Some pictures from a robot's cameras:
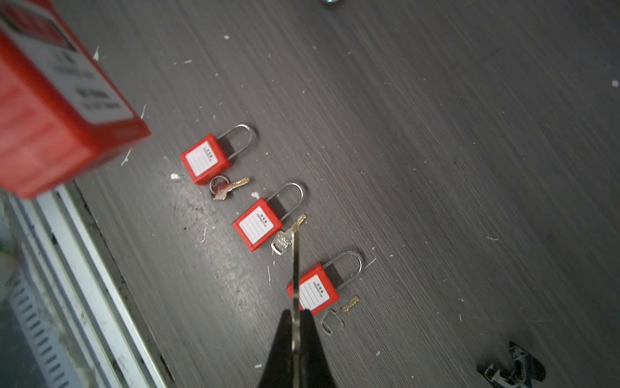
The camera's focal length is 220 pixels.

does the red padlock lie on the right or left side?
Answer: Left.
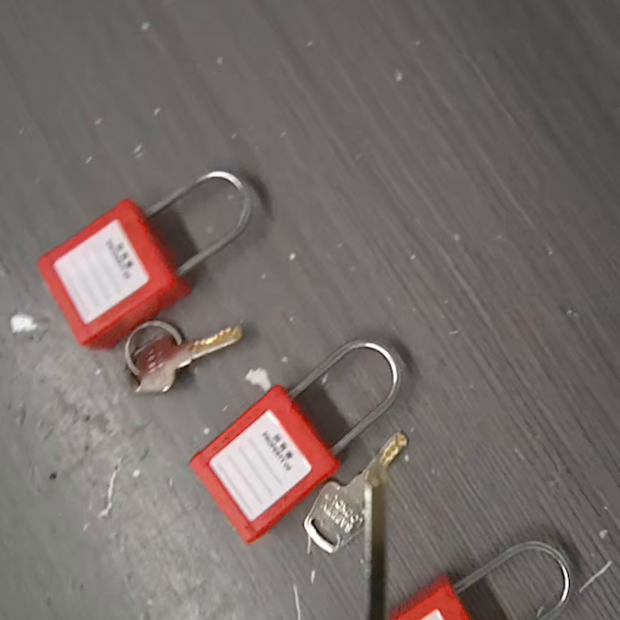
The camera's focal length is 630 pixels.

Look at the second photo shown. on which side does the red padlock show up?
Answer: Left.
